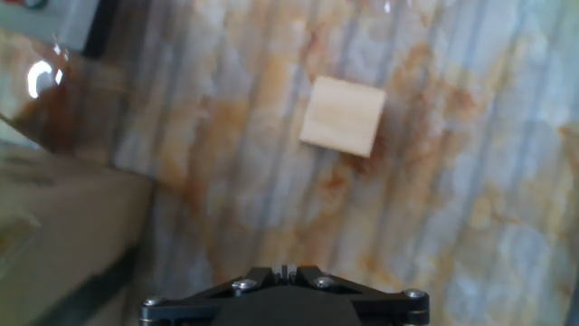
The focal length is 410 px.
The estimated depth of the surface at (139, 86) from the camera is 41 cm.
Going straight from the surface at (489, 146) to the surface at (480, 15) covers 13 cm.
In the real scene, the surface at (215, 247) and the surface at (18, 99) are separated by 25 cm, point to point.
